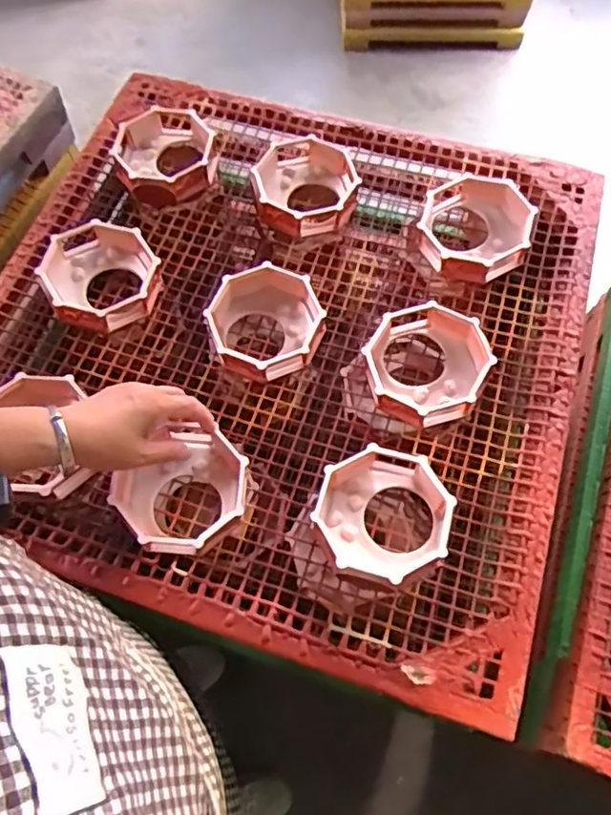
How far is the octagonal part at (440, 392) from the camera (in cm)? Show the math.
Endpoints: (365, 360), (497, 360)
Physical size ≈ 13.3 cm
Size in the image = 497 - 365 = 132 px
Focal length ≈ 590 px
Distance from the camera = focal length · physical size / size in the image = 590 · 13.3 / 132 = 59.4 cm
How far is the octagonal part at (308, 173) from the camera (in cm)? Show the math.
Endpoints: (250, 180), (361, 180)
Physical size ≈ 13.3 cm
Size in the image = 361 - 250 = 111 px
Distance from the camera = focal length · physical size / size in the image = 590 · 13.3 / 111 = 70.7 cm
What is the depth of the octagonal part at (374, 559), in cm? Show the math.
Endpoints: (310, 515), (453, 515)
Physical size ≈ 12.7 cm
Size in the image = 453 - 310 = 143 px
Distance from the camera = focal length · physical size / size in the image = 590 · 12.7 / 143 = 52.4 cm
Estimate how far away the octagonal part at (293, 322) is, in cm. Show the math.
Endpoints: (203, 314), (326, 314)
Physical size ≈ 13.3 cm
Size in the image = 326 - 203 = 123 px
Distance from the camera = focal length · physical size / size in the image = 590 · 13.3 / 123 = 63.8 cm
